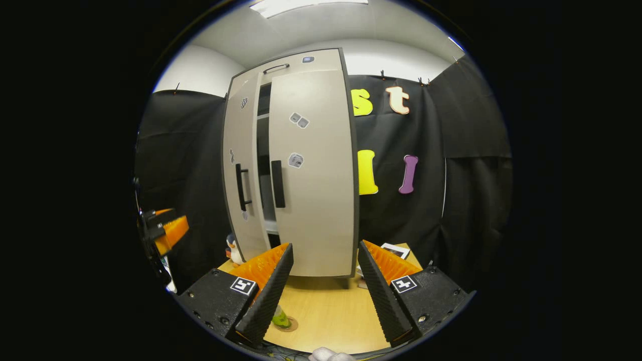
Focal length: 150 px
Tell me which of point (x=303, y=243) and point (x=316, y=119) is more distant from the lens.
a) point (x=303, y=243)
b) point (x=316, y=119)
a
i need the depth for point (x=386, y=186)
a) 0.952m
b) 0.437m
a
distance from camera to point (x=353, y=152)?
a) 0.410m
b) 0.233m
a
